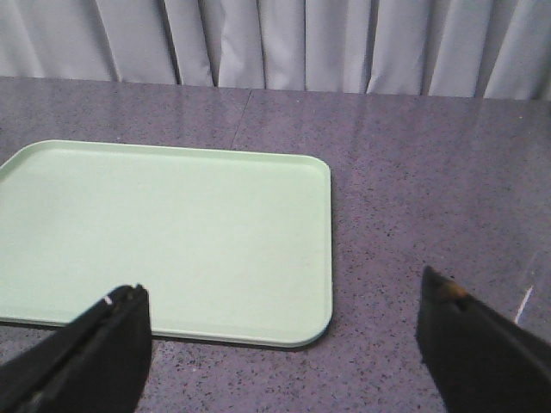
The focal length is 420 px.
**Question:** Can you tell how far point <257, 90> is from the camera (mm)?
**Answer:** ~715 millimeters

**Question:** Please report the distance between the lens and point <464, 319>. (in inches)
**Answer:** ~3.5 inches

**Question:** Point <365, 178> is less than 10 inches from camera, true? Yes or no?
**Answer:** no

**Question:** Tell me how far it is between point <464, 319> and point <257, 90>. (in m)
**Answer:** ~0.662 meters

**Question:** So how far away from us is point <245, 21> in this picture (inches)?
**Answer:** ~26.3 inches

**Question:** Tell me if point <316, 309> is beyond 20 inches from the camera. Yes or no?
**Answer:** no

